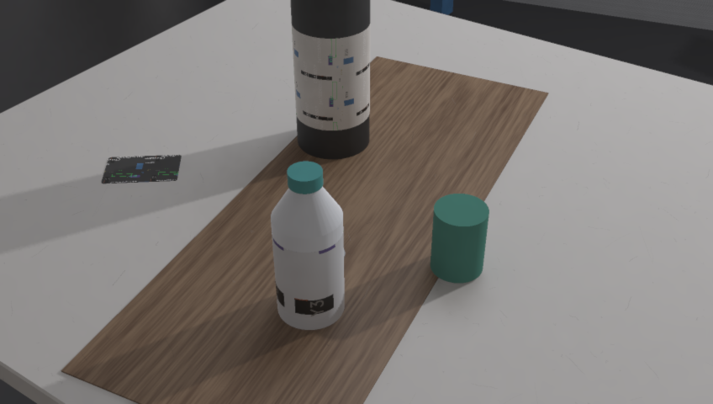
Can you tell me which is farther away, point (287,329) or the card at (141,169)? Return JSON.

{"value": "card at (141,169)"}

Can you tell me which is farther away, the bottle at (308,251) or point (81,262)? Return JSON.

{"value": "point (81,262)"}

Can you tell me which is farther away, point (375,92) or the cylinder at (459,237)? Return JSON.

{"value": "point (375,92)"}

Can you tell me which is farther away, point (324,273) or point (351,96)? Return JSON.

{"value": "point (351,96)"}

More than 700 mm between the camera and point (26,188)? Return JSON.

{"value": true}

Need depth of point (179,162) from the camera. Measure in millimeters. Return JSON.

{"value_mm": 1001}

